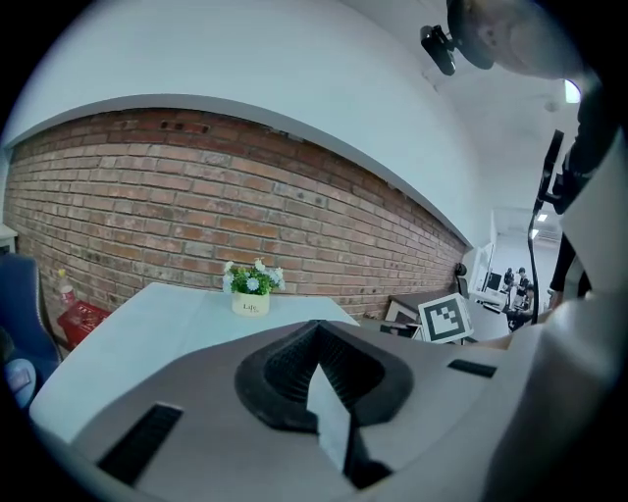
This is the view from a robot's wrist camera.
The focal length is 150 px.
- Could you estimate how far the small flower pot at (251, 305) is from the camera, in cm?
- ~41.7 centimetres
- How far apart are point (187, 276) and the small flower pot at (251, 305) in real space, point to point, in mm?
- ~304 millimetres
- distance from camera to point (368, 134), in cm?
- ~51.4 centimetres
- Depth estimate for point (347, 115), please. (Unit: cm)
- ~46.4 centimetres
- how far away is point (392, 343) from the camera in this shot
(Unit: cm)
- ~7.0 centimetres
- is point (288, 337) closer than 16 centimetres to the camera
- yes
